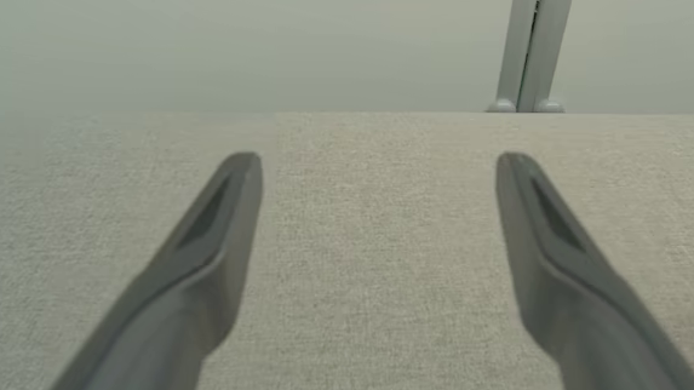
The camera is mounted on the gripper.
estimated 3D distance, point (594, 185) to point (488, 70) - 411 millimeters
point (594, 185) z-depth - 368 millimeters
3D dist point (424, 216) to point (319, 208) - 59 millimeters
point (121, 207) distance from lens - 337 millimeters
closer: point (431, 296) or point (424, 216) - point (431, 296)
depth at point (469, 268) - 300 millimeters
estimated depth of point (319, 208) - 338 millimeters
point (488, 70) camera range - 747 millimeters
